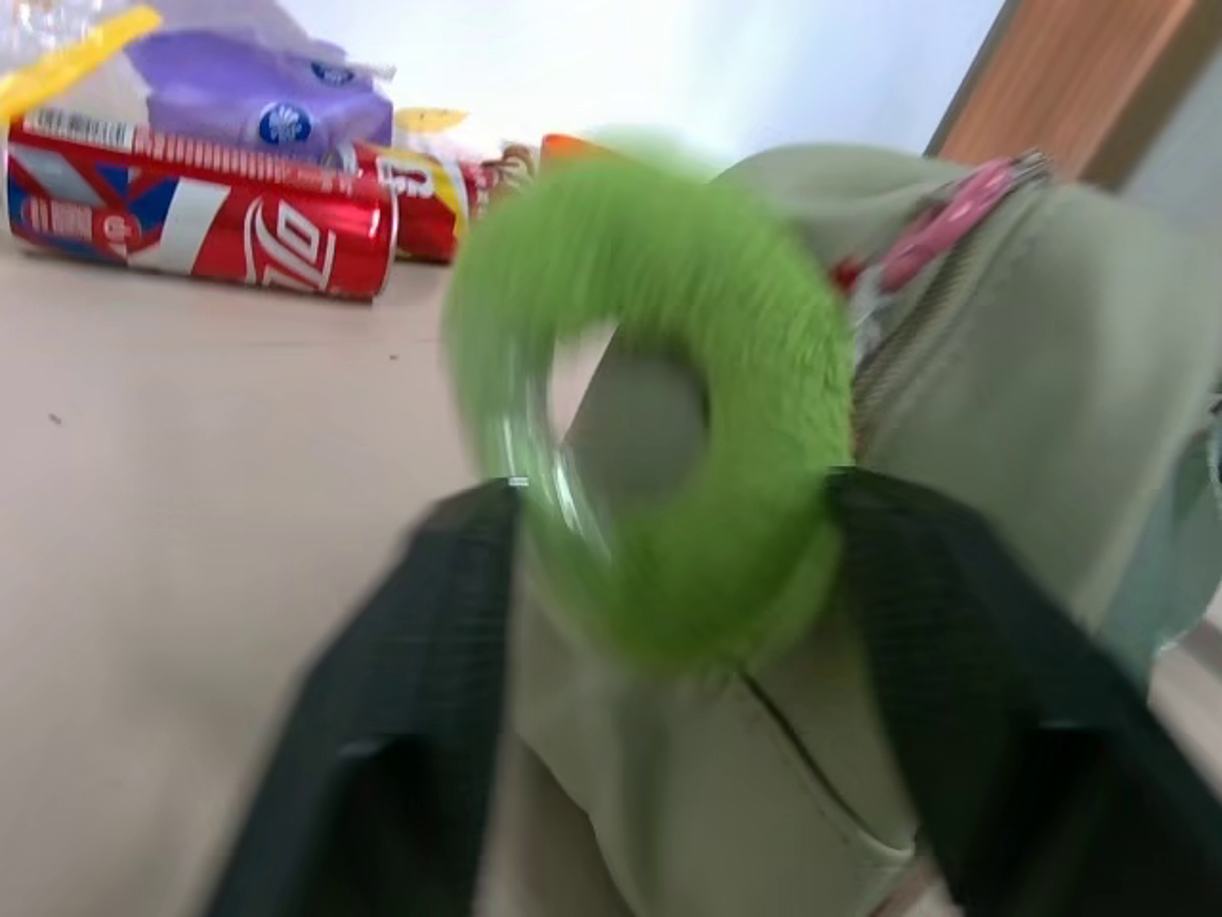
**Question:** Suppose a half-photo thumbnail must include the pink clip. Which half, right or left, should it show? Return JSON.
**Answer:** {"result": "right"}

**Question:** Suppose someone rolled the pink clip directly at the green plush keychain. Would it head toward the right or left of the photo? Return JSON.
**Answer:** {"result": "left"}

